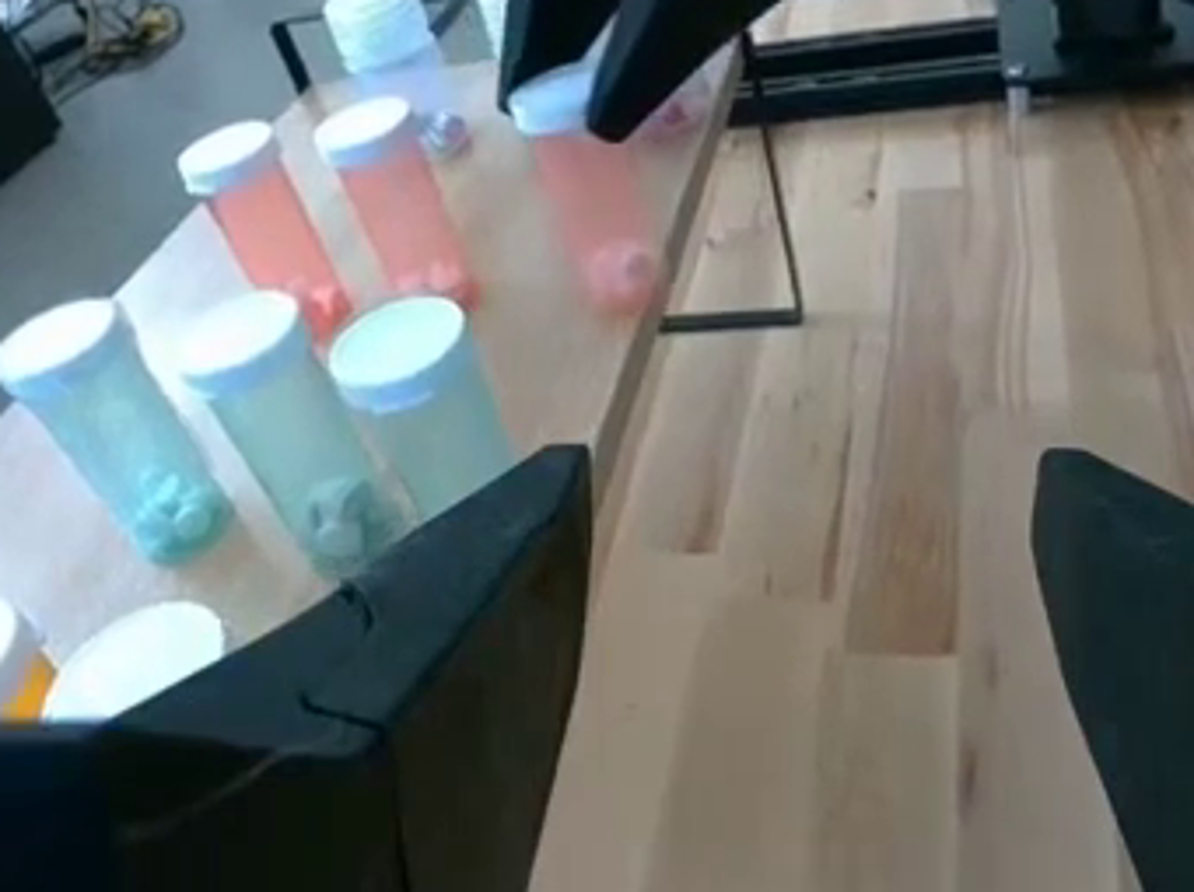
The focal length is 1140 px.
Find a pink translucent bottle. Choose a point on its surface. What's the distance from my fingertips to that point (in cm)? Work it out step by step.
Where the fingertips would meet: pixel (837, 505), depth ≈ 11.0 cm
Pink translucent bottle: pixel (229, 162), depth ≈ 30.8 cm
Ahead = object depth − fingertip depth = 30.8 − 11.0 = 19.8 cm
Right of the fingertips ≈ -14.7 cm
Down from the fingertips ≈ -5.8 cm
Total distance = √(ahead² + right² + down²) = √(19.8² + (-14.7)² + (-5.8)²) = 25.3 cm
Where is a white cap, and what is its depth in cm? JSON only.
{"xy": [159, 645], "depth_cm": 16.7}
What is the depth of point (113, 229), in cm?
276.5
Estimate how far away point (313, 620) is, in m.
0.069
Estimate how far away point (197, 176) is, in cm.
30.7
